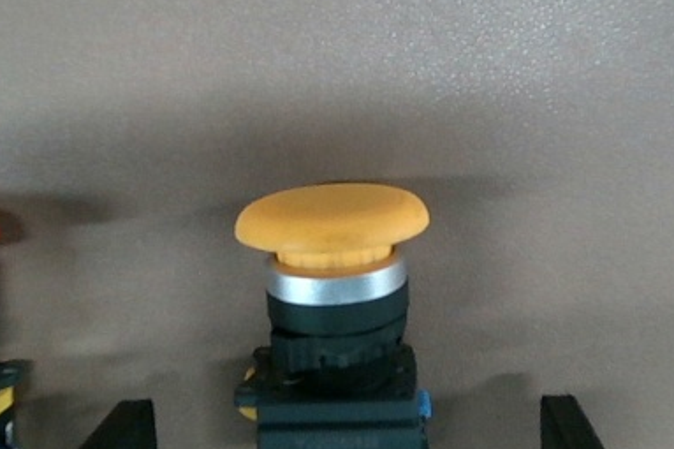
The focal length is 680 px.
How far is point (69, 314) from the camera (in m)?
0.163
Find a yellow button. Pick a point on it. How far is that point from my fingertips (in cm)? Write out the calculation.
Where the fingertips would meet: at (348, 412), depth: about 16.4 cm
Yellow button: at (328, 228), depth: about 13.8 cm
Ahead = object depth - fingertip depth = 13.8 - 16.4 = -2.6 cm
Right of the fingertips: about -0.2 cm
Down from the fingertips: about -4.7 cm
Distance = sqrt(ahead^2 + right^2 + down^2) = sqrt((-2.6)^2 + (-0.2)^2 + (-4.7)^2) = 5.4 cm
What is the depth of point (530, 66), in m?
0.157
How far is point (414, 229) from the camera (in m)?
0.145
